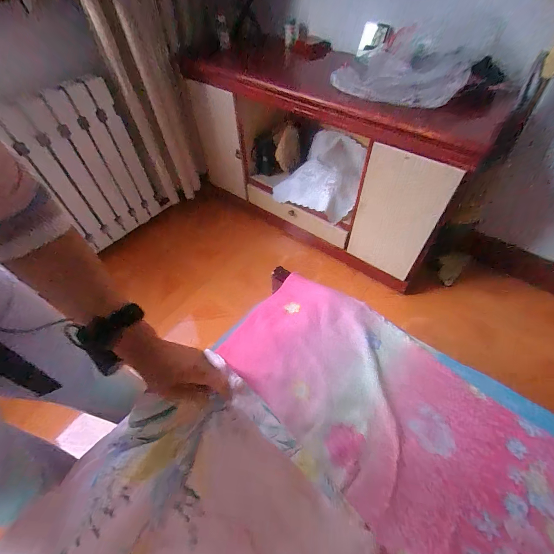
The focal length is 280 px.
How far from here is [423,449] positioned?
1.501 ft

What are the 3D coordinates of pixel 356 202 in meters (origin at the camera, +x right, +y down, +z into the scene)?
(0.313, -0.293, 1.106)

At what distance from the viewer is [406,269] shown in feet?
3.811

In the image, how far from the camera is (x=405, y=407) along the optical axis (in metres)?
0.498

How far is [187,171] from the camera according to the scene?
1484 millimetres

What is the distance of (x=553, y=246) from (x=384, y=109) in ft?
3.203

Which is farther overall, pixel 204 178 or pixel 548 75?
pixel 204 178

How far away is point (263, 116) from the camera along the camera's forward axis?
1131 mm

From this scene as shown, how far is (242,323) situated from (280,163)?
1.006 m

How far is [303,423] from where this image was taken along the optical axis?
0.476 m

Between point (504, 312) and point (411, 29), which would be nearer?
point (411, 29)

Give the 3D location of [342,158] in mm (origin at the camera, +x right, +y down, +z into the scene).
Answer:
(303, -542, 1298)

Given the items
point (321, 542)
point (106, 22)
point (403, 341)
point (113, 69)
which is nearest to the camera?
point (321, 542)

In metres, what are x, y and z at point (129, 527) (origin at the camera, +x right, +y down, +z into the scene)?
(-0.163, 0.277, 0.313)

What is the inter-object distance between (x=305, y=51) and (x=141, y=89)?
0.685 meters

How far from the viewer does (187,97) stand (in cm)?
127.0

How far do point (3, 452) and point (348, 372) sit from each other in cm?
64.6

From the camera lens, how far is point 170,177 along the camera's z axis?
1.416 meters

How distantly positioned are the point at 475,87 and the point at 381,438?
0.949 m

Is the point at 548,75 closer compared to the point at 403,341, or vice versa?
the point at 403,341

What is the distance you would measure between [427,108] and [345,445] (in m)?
0.908

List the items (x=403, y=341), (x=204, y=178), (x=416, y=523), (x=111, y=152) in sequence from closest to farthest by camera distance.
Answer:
(x=416, y=523), (x=403, y=341), (x=111, y=152), (x=204, y=178)

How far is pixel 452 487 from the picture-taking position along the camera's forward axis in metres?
0.426
